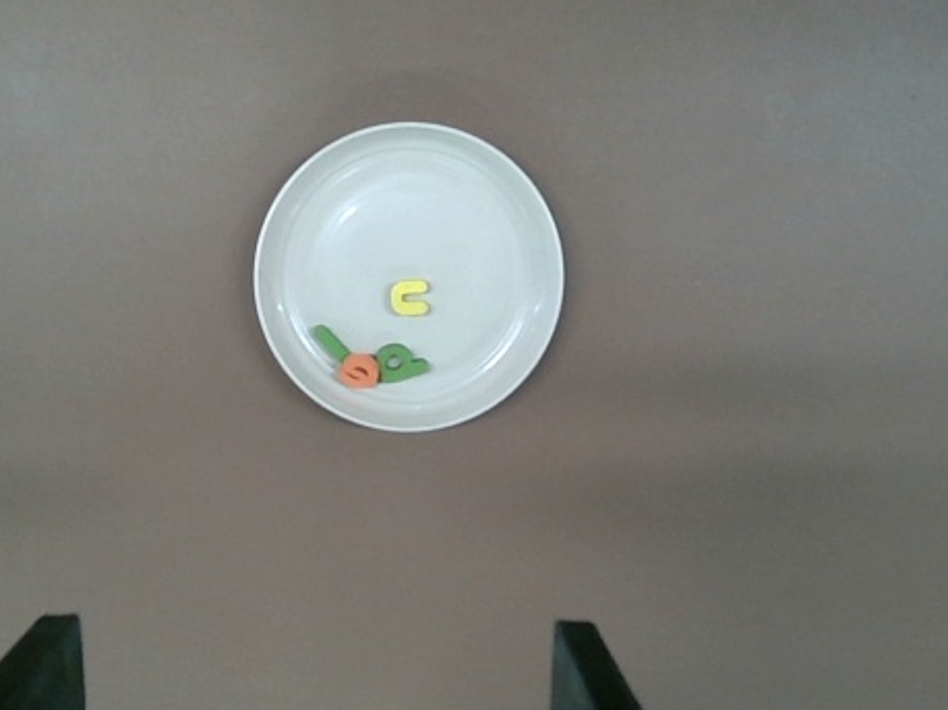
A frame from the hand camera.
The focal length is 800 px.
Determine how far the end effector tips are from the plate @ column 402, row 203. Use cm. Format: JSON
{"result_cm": 39.4}
